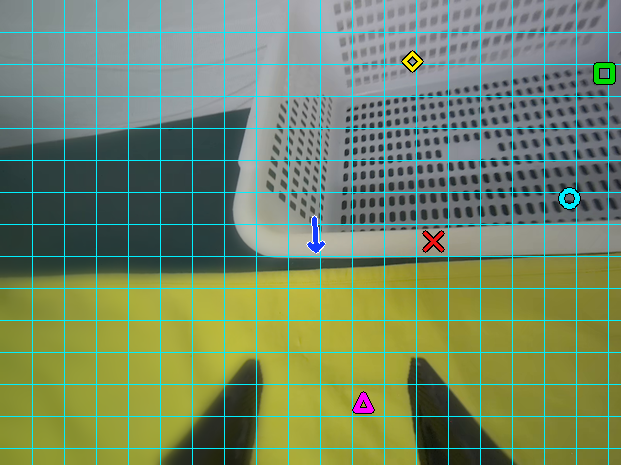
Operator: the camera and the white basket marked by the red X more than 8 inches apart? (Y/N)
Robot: N
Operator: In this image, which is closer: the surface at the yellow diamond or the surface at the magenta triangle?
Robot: surface at the magenta triangle
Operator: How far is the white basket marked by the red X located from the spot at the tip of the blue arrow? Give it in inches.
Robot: 2.5
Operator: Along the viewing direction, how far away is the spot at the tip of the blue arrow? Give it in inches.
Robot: 5.9
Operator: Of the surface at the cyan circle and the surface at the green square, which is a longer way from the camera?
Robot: surface at the green square
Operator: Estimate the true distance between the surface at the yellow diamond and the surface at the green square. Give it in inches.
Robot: 7.5
